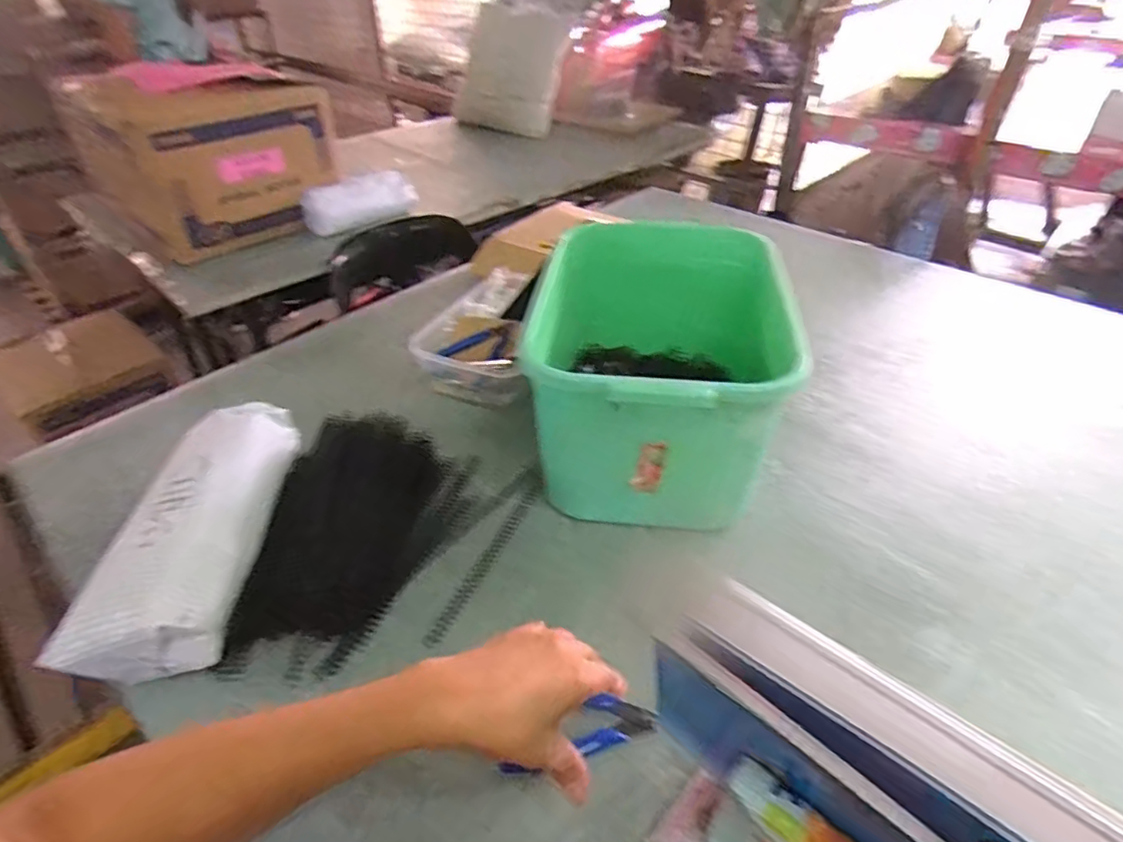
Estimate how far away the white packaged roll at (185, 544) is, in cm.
54.0
